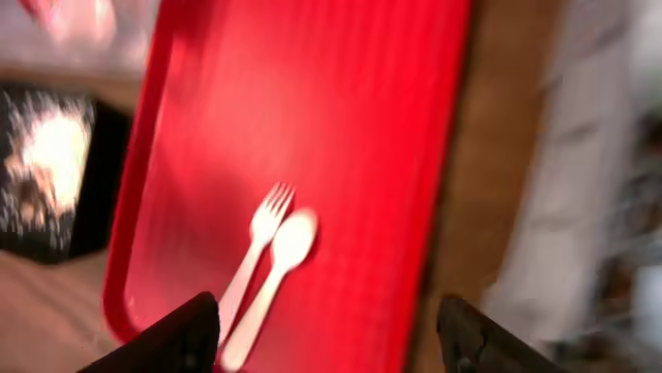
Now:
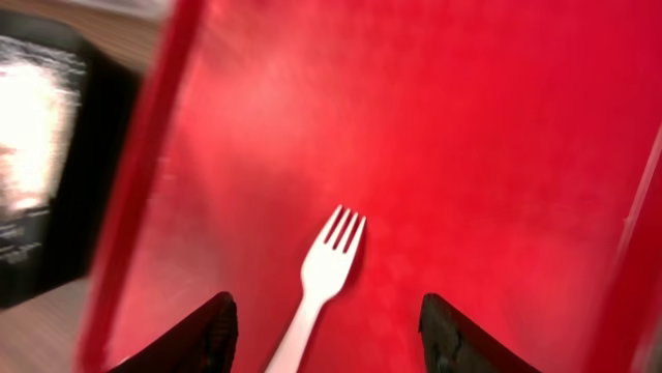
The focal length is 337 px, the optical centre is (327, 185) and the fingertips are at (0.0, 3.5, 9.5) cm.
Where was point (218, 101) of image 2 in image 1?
[181, 122]
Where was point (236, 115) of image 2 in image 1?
[193, 130]
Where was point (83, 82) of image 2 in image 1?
[92, 119]
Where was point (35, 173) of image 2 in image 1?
[65, 186]
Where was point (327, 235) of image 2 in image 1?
[268, 202]
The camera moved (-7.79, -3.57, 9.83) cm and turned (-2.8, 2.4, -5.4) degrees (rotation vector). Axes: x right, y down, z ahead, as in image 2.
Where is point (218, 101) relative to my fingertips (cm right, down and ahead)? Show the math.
Same point in image 1: (181, 122)
Lens distortion: small
Without the rotation = (181, 122) rotated by (2.8, -2.4, 5.4) degrees = (170, 89)
Shift in x = 170 - 218 = -48 px
Pixels from centre = 170 - 327 = -157 px
Depth = (focal length × move right - pixels from centre × move ahead) / shift = (337 × (-7.79) - (-157) × 9.83) / (-48) = (-2625.23 - (-1543.31)) / (-48) = -1081.92 / (-48) = 22.5 cm
Right of the camera = (x - centre x) × depth / focal length = (218 - 327) × 22.5 / 337 = -7.3 cm
Down from the camera = (y - centre y) × depth / focal length = (101 - 185) × 22.5 / 337 = -5.6 cm
From the fingertips = (right, down, depth) - fingertips = (-7.3, -5.6, 22.5) - (0.0, 3.5, 9.5) = (-7.3, -9.1, 13.0) cm
Between the fingers? no
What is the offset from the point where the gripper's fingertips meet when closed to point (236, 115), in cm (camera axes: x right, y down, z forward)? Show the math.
Same point in image 1: (193, 130)
Lens distortion: small
Without the rotation = (193, 130) rotated by (2.8, -2.4, 5.4) degrees = (182, 98)
Shift in x = 182 - 236 = -54 px
Pixels from centre = 182 - 327 = -145 px
Depth = (focal length × move right - pixels from centre × move ahead) / shift = (337 × (-7.79) - (-145) × 9.83) / (-54) = (-2625.23 - (-1425.35)) / (-54) = -1199.88 / (-54) = 22.2 cm
Right of the camera = (x - centre x) × depth / focal length = (236 - 327) × 22.2 / 337 = -6.0 cm
Down from the camera = (y - centre y) × depth / focal length = (115 - 185) × 22.2 / 337 = -4.6 cm
From the fingertips = (right, down, depth) - fingertips = (-6.0, -4.6, 22.2) - (0.0, 3.5, 9.5) = (-6.0, -8.1, 12.7) cm
Between the fingers? no
